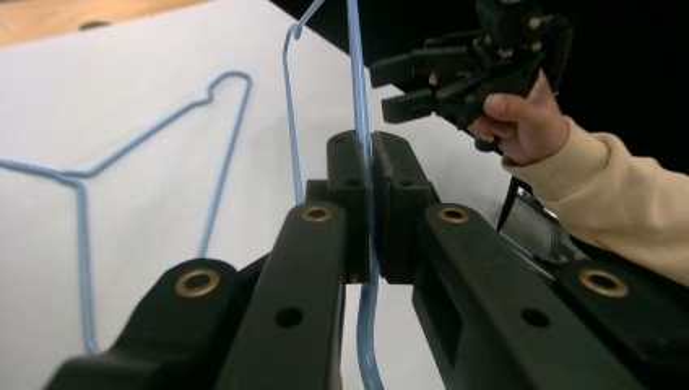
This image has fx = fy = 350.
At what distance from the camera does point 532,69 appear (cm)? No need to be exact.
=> 28
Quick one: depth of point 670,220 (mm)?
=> 311
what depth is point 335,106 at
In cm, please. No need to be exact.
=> 45
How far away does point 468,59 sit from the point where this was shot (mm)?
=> 306
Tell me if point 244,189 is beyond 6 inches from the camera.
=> yes
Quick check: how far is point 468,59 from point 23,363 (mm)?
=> 376
